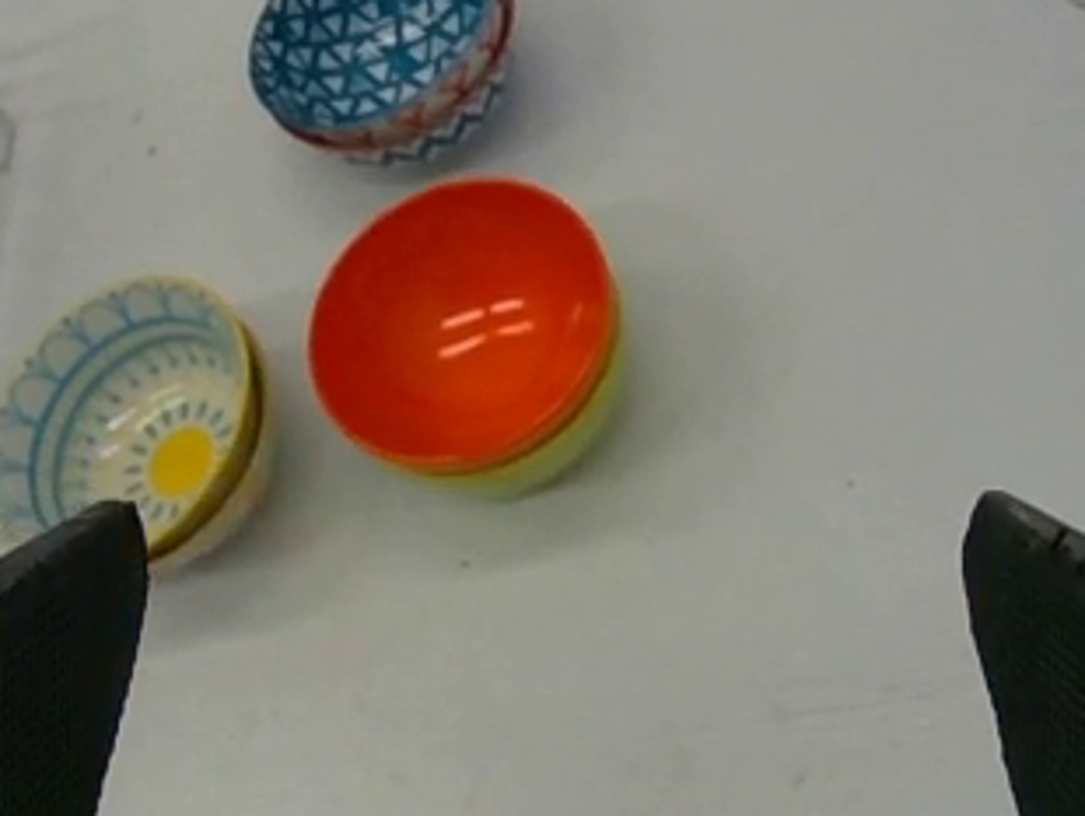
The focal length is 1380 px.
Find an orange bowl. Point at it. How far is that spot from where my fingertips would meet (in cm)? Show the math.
Where the fingertips would meet: at (554, 493), depth: about 14.9 cm
Orange bowl: at (463, 313), depth: about 52.7 cm
Forward = object depth - fingertip depth = 52.7 - 14.9 = 37.8 cm
Right of the fingertips: about -3.8 cm
Down from the fingertips: about -2.3 cm
Straight-line distance = sqrt(forward^2 + right^2 + down^2) = sqrt(37.8^2 + (-3.8)^2 + (-2.3)^2) = 38.1 cm
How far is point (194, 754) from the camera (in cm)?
51.7
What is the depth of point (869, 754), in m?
0.448
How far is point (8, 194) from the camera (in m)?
0.692
